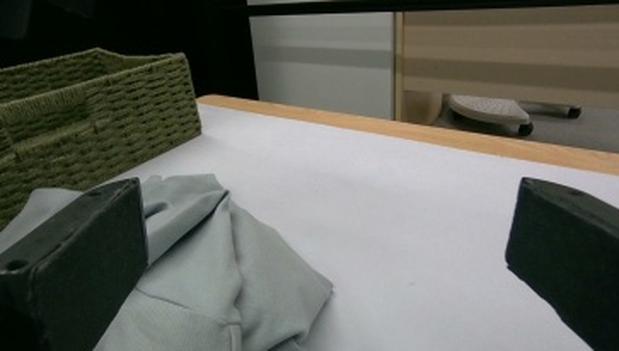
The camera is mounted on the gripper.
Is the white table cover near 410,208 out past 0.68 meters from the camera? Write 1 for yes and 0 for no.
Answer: 0
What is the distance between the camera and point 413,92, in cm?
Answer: That's 160.7 centimeters.
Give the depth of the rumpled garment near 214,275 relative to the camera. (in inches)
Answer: The camera is 7.3 inches from the rumpled garment near 214,275.
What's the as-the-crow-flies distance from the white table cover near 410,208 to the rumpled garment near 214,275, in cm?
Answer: Close to 20.6 centimeters.
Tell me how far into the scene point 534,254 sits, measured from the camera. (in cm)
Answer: I'd estimate 8.9 centimeters.
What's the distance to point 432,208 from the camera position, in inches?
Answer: Roughly 13.2 inches from the viewpoint.
